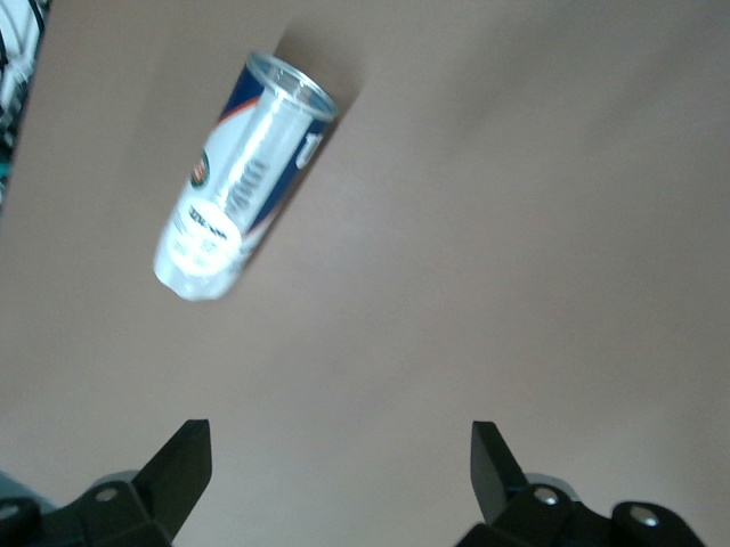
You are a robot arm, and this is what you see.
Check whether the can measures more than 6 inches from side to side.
nope
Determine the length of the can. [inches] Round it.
9 inches
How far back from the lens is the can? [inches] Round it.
12 inches
